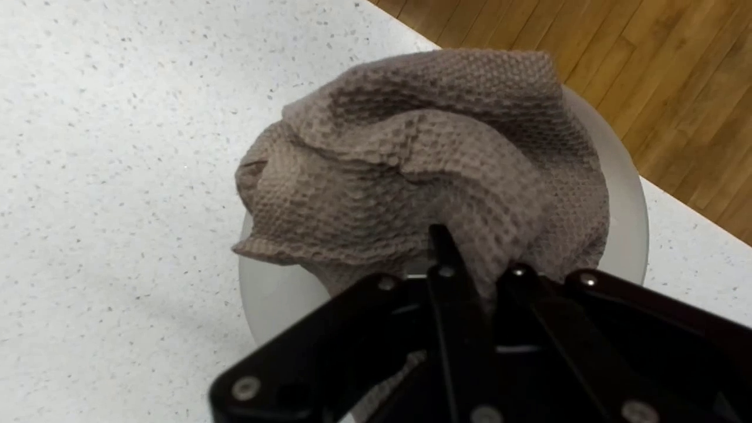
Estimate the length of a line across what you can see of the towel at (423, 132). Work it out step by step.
Actual size ≈ 7.6 cm
Opposite edges: (420, 259), (426, 51)
Size in pixels = √((426 - 420)² + (259 - 51)²) = 208 px
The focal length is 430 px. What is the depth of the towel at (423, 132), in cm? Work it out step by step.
Depth = focal length · actual size / size in pixels = 430 · 7.6 / 208 = 15.7 cm
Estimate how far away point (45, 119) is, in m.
0.26
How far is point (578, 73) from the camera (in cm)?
116.5
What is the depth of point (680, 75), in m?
1.20
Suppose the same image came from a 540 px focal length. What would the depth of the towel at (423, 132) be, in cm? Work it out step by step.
Depth = focal length · actual size / size in pixels = 540 · 7.6 / 208 = 19.7 cm
